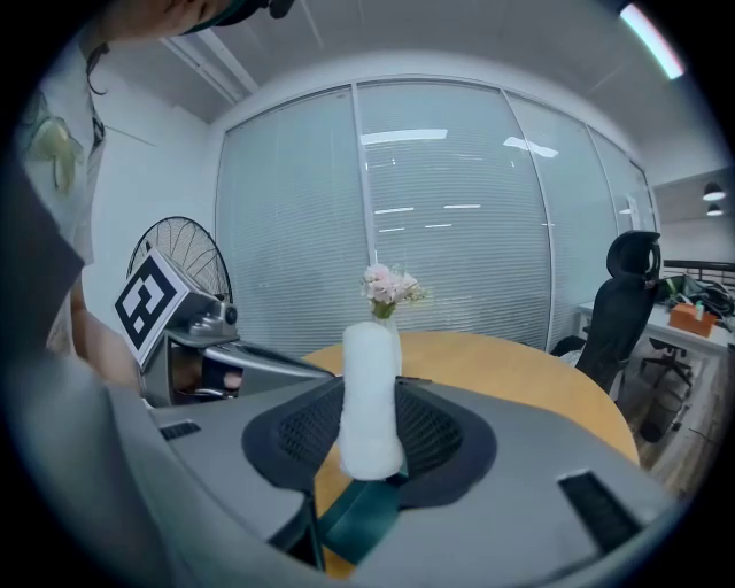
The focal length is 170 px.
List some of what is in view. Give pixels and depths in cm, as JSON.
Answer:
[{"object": "white roll", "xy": [371, 395], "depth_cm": 9.7}]

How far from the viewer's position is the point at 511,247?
0.79m

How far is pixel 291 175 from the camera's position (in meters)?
0.88

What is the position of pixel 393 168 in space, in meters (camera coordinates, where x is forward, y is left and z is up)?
(0.817, -0.142, 0.662)

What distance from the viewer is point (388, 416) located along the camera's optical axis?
9.5cm

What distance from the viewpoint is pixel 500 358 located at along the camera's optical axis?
0.49 m

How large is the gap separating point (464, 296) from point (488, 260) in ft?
0.80

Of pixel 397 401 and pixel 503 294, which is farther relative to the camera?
pixel 503 294

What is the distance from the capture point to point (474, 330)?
867 mm

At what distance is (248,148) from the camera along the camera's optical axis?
88.3 centimetres

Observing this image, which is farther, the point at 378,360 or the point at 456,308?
the point at 456,308

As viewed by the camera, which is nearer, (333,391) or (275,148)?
(333,391)

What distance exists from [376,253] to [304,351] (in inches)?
28.05

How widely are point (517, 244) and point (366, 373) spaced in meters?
1.13

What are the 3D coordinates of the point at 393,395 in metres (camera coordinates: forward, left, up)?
(0.100, -0.017, -0.067)

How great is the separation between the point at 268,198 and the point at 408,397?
1212 mm

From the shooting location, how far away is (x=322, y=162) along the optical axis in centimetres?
85.1

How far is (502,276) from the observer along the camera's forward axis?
81.6 cm
